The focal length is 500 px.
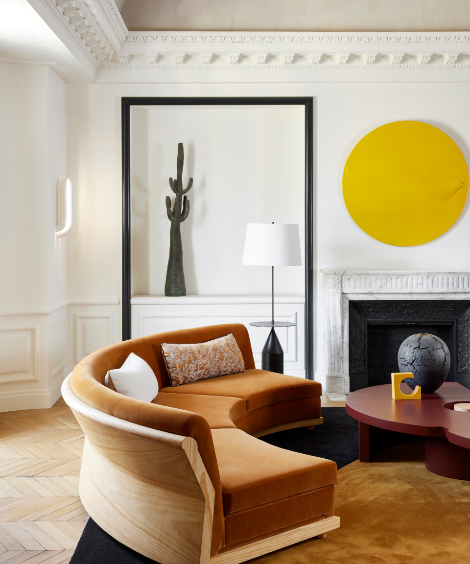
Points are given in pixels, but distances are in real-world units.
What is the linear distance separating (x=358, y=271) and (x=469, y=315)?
43.8 inches

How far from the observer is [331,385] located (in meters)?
4.45

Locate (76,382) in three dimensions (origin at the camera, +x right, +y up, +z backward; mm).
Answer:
(-742, -468, -2330)

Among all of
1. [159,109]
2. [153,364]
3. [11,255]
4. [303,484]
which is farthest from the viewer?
[159,109]

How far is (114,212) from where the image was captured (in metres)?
4.68

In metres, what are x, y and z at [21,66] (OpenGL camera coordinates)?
(-1.70, 1.71, -3.97)

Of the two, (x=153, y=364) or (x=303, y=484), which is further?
(x=153, y=364)

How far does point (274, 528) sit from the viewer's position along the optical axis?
204cm

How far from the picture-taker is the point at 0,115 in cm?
392

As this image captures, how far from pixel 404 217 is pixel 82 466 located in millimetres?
3516

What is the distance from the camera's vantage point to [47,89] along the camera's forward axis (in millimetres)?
4047

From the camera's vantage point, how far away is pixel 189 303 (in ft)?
15.5

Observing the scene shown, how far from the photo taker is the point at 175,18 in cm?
448

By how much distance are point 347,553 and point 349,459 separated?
1024 millimetres

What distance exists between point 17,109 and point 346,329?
3318mm

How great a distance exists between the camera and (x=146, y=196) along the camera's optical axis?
4992 mm

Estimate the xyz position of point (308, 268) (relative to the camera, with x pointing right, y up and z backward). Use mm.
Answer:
(691, 126, -4676)

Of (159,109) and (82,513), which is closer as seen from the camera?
(82,513)

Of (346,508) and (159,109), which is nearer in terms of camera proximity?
(346,508)

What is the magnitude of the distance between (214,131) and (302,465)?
3.68m

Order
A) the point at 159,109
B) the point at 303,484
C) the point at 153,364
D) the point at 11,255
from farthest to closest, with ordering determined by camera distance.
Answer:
1. the point at 159,109
2. the point at 11,255
3. the point at 153,364
4. the point at 303,484

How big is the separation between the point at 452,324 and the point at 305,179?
190cm

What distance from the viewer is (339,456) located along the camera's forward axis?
3117 mm
